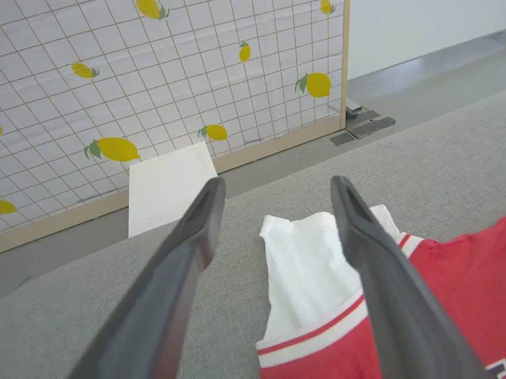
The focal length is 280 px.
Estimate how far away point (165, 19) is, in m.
0.594
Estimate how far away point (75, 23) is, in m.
0.540
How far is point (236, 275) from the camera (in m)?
0.260
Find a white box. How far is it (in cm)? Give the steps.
Location: (169, 195)
Edge pixels: (129, 201), (215, 170)
Apparent size = sqrt((215 - 129)^2 + (201 - 170)^2) = 91 px
Physical size ≈ 22.1 cm
Distance = focal length * physical size / apparent size = 280 * 22.1 / 91 = 68.0 cm
